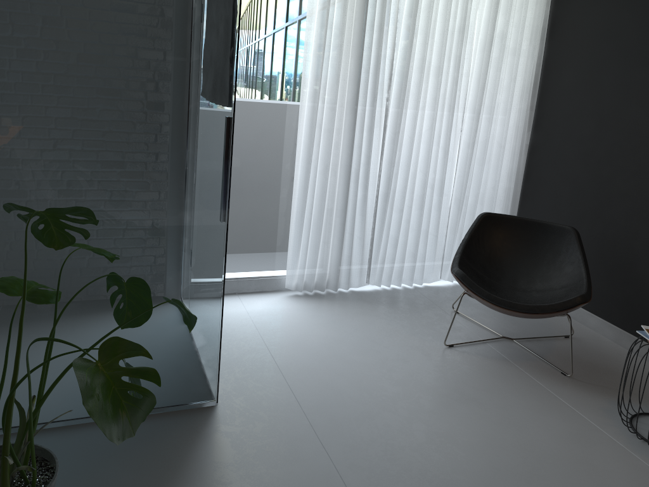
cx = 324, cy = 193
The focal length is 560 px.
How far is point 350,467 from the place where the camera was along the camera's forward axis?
2174 millimetres

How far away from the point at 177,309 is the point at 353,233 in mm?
1761

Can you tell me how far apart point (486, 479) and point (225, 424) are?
1.07 meters

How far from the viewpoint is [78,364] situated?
3.98ft

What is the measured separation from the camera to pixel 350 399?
2.63m

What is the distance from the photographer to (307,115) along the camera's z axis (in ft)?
11.7

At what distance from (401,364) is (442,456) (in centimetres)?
73

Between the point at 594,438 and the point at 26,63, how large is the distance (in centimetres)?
277

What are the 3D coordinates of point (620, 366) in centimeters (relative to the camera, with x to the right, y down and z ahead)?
(169, 99, 320)

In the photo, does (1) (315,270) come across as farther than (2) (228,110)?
Yes

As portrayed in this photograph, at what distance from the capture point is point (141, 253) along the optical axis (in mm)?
2210

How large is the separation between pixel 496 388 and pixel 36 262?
2.21 metres

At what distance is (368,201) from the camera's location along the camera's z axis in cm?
385

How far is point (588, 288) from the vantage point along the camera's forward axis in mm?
3126

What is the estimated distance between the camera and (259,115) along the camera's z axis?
3.54 metres

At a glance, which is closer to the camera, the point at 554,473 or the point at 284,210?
the point at 554,473

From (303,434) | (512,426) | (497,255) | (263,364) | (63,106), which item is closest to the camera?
(63,106)

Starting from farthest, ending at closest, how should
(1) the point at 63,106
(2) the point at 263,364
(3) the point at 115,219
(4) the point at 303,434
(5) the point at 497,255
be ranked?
1. (5) the point at 497,255
2. (2) the point at 263,364
3. (4) the point at 303,434
4. (3) the point at 115,219
5. (1) the point at 63,106

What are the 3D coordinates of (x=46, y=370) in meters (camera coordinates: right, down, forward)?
(-0.87, 0.56, 1.76)

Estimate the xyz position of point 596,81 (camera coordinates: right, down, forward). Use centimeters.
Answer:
(177, -73, 365)

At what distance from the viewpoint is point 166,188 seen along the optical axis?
219 cm

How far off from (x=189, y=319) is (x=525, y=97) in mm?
3094

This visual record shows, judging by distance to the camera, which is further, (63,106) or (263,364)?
(263,364)
